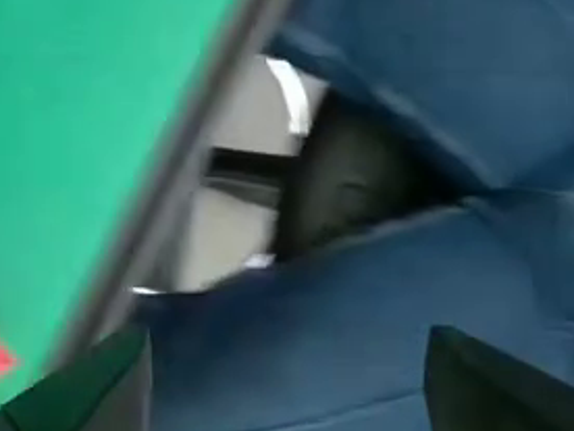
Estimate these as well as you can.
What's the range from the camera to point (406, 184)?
~57.1 cm.
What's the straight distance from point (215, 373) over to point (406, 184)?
~24.3 cm.
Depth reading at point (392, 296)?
~47.2 cm.
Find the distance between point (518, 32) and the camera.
~49.0 cm.
